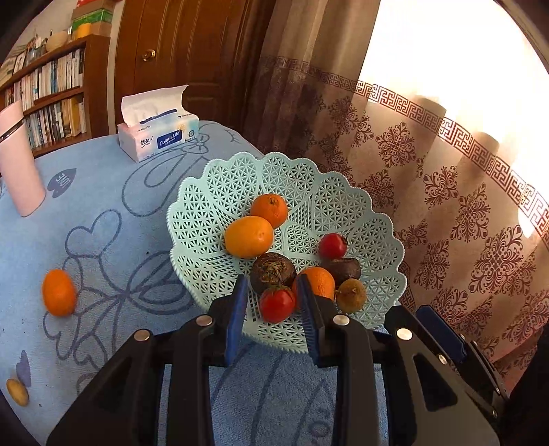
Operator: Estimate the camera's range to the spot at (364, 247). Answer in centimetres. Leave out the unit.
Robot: 22
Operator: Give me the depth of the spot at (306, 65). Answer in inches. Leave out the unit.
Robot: 24
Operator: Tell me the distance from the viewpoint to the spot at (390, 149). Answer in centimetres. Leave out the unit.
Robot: 52
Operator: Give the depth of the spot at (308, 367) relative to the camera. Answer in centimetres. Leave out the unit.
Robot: 14
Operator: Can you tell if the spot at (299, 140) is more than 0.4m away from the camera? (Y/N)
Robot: Y
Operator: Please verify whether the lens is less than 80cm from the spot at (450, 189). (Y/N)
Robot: Y
